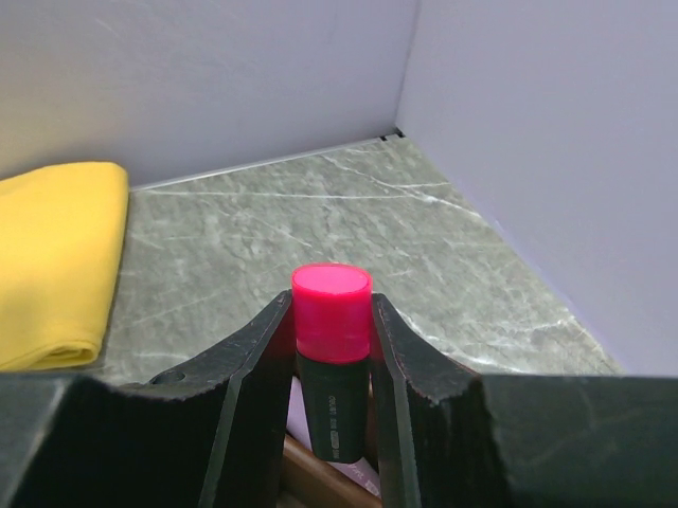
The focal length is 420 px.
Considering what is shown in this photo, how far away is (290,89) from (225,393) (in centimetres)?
54.4

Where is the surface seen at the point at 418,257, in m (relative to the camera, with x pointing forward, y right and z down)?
(0.454, 0.078, 0.007)

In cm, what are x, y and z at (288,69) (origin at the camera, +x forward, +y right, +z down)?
(53.0, -7.4, -23.3)

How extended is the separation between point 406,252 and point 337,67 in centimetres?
27.9

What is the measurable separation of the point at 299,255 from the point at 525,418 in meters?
0.42

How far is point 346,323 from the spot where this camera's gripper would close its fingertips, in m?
0.03

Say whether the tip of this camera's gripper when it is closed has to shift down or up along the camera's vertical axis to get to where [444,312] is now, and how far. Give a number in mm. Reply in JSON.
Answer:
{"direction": "down", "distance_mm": 41}

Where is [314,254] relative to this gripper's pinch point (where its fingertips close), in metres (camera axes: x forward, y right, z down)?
(0.298, -0.030, -0.015)

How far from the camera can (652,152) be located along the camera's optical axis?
319 mm

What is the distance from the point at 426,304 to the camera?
16.24 inches

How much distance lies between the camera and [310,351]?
13.0 cm

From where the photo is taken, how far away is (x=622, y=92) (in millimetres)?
329

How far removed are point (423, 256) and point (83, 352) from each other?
12.96 inches

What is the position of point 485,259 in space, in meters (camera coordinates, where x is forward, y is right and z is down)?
(0.458, 0.152, 0.009)

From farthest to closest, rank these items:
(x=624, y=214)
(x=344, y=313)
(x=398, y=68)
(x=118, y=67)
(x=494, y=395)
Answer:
(x=398, y=68), (x=118, y=67), (x=624, y=214), (x=344, y=313), (x=494, y=395)

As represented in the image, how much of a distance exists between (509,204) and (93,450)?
49.0 cm

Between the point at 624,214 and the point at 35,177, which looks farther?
the point at 35,177

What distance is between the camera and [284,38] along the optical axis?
1.647 ft

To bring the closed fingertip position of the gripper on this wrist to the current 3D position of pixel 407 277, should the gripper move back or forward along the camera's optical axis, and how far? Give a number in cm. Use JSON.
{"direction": "forward", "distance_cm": 28.5}

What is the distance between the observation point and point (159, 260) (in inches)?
16.86

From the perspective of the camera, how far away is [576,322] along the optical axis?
0.41 metres

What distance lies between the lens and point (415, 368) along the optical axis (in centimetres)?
8.1

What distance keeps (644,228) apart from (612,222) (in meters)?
0.03

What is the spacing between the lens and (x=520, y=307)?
0.42 metres

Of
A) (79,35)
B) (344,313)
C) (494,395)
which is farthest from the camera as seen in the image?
(79,35)

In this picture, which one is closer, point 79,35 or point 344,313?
point 344,313

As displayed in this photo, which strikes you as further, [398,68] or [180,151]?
[398,68]
